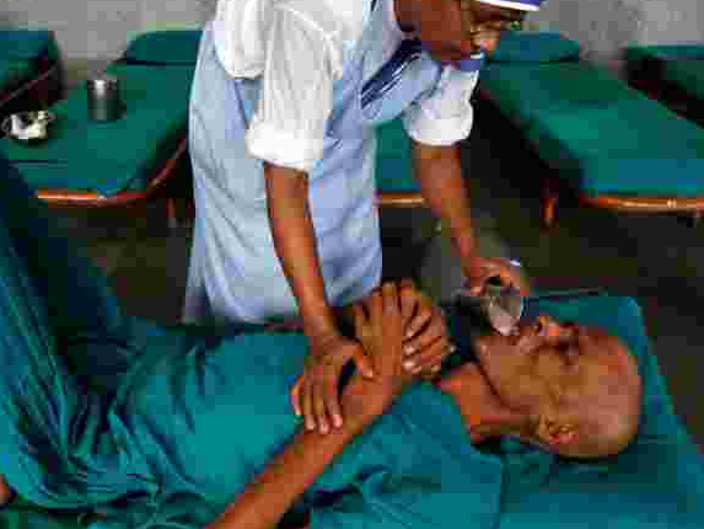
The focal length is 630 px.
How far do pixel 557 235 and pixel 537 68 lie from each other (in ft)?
4.26

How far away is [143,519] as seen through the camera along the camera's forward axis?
46.1 inches

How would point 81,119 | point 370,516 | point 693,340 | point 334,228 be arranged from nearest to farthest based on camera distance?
point 370,516 → point 334,228 → point 693,340 → point 81,119

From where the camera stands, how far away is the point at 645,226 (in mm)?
3000

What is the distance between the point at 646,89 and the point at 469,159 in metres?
1.39

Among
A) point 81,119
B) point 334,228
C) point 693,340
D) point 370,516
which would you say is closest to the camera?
point 370,516

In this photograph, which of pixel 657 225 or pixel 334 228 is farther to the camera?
pixel 657 225

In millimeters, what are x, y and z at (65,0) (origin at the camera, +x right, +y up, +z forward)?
(-1741, 1602, 3686)

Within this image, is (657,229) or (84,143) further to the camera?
(657,229)

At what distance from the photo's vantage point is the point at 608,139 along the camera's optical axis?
9.14 feet

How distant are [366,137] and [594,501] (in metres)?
0.85

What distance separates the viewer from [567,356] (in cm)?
117

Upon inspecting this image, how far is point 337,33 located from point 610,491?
960 millimetres

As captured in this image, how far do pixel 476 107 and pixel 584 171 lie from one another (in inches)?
61.4

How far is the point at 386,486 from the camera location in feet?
3.63

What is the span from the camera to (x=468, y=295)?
1284mm

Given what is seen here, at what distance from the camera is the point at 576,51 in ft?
12.7

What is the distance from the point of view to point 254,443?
114 centimetres

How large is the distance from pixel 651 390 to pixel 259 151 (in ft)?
3.49

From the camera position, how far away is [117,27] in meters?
3.80

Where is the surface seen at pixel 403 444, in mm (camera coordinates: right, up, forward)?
(90, -318, 1141)

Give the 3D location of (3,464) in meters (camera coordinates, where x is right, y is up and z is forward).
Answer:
(-0.61, -0.35, 1.09)

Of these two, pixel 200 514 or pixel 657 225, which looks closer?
pixel 200 514
